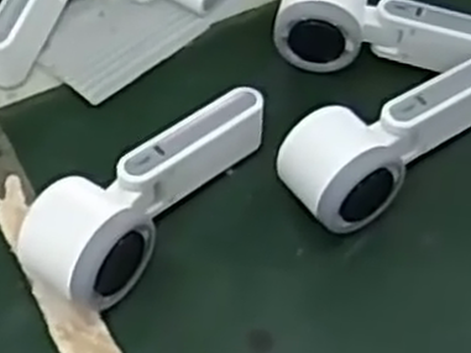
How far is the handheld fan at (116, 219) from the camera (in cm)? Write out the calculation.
Edges: (244, 86), (56, 292)
Physical span ≈ 16.1 cm
Span in pixels = √((244 − 56)² + (292 − 86)²) = 279 px
Focal length ≈ 930 px
Distance = focal length × physical span ÷ span in pixels = 930 × 16.1 ÷ 279 = 53.7 cm
